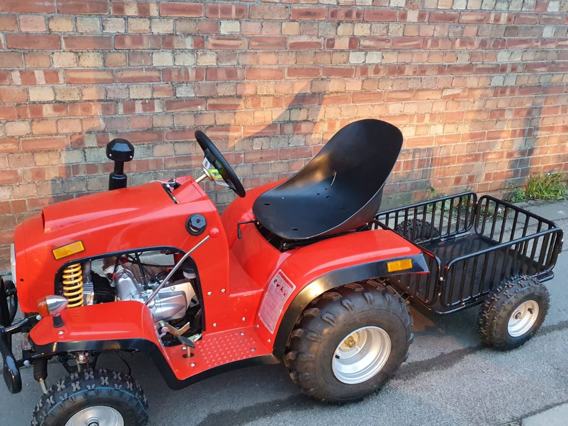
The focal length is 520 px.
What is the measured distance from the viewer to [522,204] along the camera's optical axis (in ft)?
19.7

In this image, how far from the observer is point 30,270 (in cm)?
237

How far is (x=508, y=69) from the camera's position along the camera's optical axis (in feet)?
18.3

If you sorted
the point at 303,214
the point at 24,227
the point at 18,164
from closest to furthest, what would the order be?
the point at 24,227, the point at 303,214, the point at 18,164

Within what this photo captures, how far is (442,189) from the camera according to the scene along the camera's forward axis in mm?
5736

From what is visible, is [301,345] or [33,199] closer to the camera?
[301,345]

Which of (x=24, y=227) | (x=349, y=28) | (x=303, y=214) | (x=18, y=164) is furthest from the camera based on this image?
(x=349, y=28)

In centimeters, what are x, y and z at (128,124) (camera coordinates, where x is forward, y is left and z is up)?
(412, 125, 71)

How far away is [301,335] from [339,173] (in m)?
1.15

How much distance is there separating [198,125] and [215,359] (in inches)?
90.7

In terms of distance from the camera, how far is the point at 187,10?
401 centimetres

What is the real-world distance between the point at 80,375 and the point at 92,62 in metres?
2.48

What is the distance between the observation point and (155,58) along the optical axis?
4.03m

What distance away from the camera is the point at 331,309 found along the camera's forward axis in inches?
105

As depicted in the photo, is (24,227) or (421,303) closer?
(24,227)

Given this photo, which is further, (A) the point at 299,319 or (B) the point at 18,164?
(B) the point at 18,164

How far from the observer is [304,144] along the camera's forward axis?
191 inches

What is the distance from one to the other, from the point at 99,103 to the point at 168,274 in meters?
1.89

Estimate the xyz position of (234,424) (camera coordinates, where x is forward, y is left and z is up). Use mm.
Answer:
(2750, 266, -1135)

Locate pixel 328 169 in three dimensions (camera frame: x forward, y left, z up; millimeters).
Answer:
(3413, -288, 285)

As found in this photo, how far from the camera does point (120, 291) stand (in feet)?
8.71

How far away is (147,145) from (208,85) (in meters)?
0.71

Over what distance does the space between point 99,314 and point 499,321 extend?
2.32m
